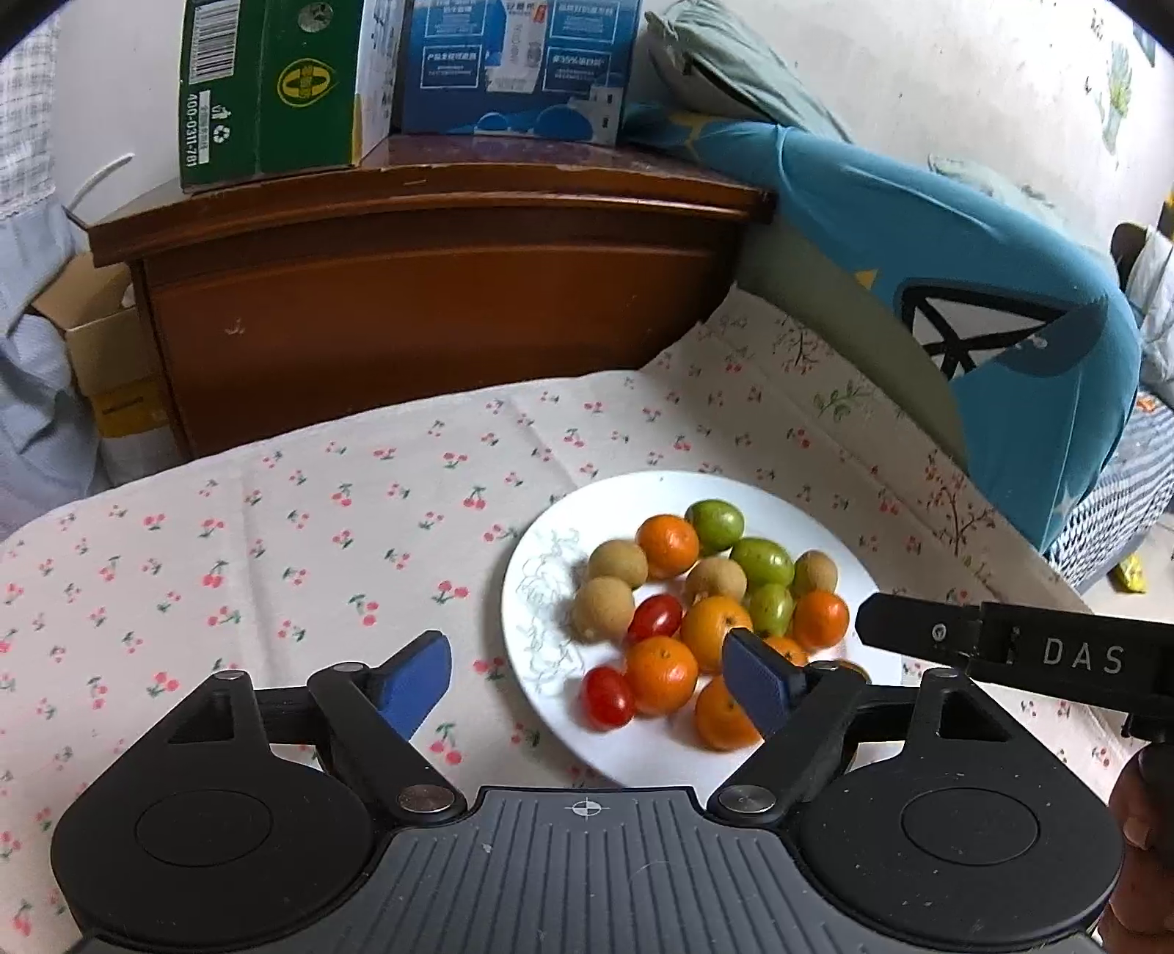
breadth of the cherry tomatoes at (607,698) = 0.019 meters
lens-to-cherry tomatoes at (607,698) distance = 0.204 meters
